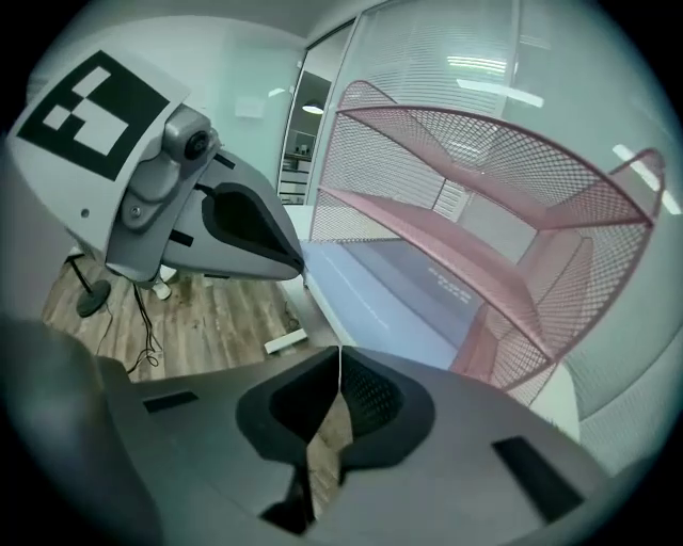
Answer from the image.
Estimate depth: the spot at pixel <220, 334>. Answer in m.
0.824 m

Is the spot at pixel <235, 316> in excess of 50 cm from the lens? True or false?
true

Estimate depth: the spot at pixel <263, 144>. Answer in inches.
55.5 in

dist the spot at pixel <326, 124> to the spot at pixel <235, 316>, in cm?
149.6 cm

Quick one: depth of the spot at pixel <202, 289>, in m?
1.011 m

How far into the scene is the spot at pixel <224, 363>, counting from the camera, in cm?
71.1 cm

